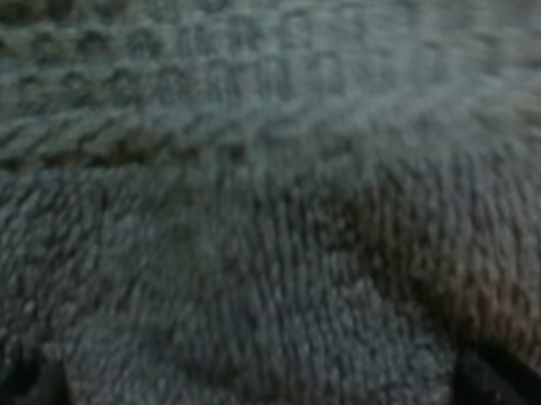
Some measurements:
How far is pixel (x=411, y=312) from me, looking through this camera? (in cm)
roughly 10.2 centimeters
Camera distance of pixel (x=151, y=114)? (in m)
roughly 0.092 meters
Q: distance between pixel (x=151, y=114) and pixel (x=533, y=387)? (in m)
roughly 0.050 meters
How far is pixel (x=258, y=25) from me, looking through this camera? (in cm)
roughly 9.0 centimeters
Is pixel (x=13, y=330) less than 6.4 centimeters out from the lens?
no
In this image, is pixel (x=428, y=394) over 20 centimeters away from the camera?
no
